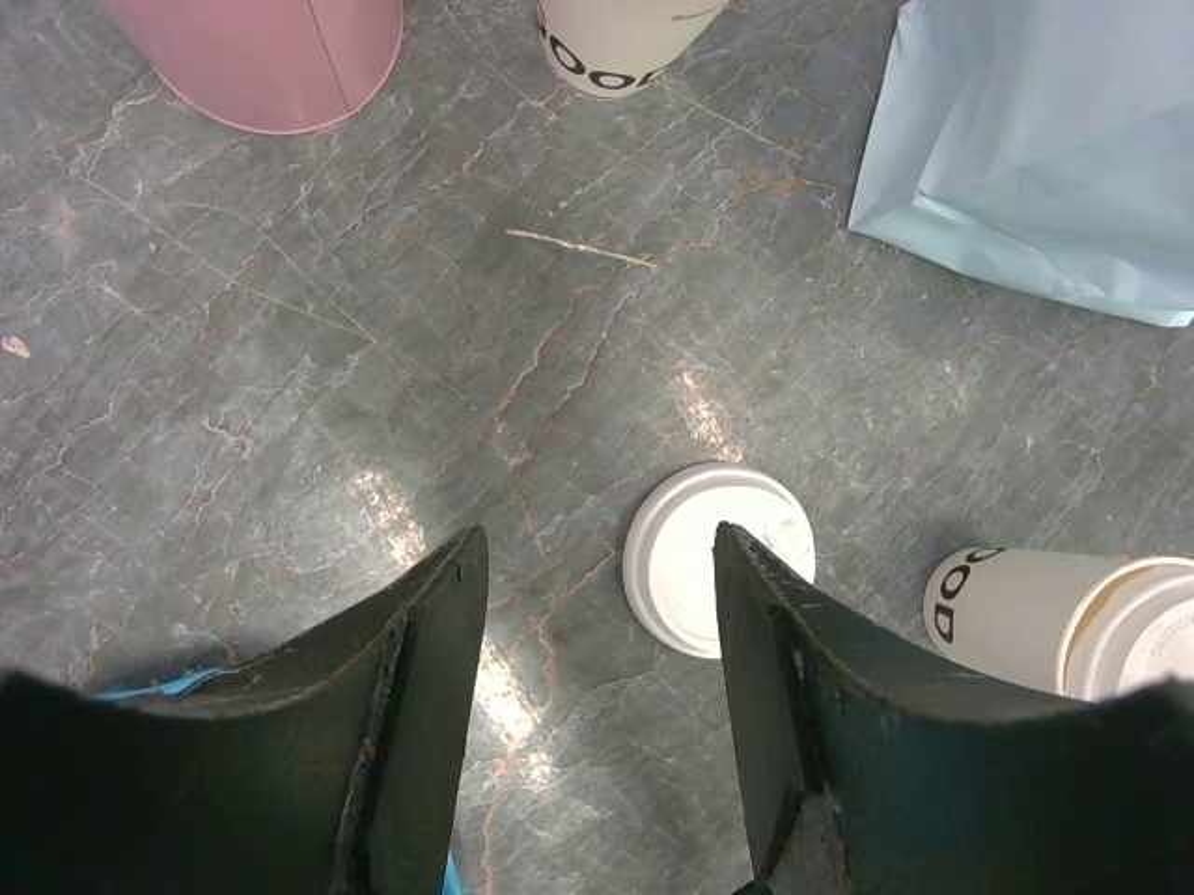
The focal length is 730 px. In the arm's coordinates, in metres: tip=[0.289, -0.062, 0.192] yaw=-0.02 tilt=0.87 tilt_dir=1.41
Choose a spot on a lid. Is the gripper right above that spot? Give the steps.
Lid: pixel (674, 532)
Going straight down, the gripper lands at: (537, 483)
Gap right in the image ≈ 0.058 m
Gap up in the image ≈ -0.021 m
Image right, in the arm's axes = (cos(yaw), sin(yaw)) = (cos(-0.02), sin(-0.02)) = (1.000, -0.020)
Image up, in the arm's axes = (-sin(yaw), cos(yaw)) = (0.020, 1.000)
Move = gap right * image right + gap up * image up = 0.058 * (1.000, -0.020) + (-0.021) * (0.020, 1.000) = (0.058, -0.022) m
Goal = tip + move = (0.289, -0.062) + (0.058, -0.022) = (0.347, -0.084) m
Distance to move = sqrt(0.058^2 + (-0.022)^2) = 0.062 m
Lined up (within 0.02 m)? 0.062 >= 0.02, so no
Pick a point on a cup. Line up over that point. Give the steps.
Cup: pixel (607, 47)
Going straight down, the gripper lands at: (537, 483)
Gap right in the image ≈ 0.023 m
Gap up in the image ≈ 0.168 m
Image right, in the arm's axes = (cos(yaw), sin(yaw)) = (cos(-0.02), sin(-0.02)) = (1.000, -0.020)
Image up, in the arm's axes = (-sin(yaw), cos(yaw)) = (0.020, 1.000)
Move = gap right * image right + gap up * image up = 0.023 * (1.000, -0.020) + 0.168 * (0.020, 1.000) = (0.026, 0.168) m
Goal = tip + move = (0.289, -0.062) + (0.026, 0.168) = (0.315, 0.106) m
Distance to move = sqrt(0.026^2 + 0.168^2) = 0.170 m
Lined up to begin with (within 0.02 m)? 0.170 >= 0.02, so no
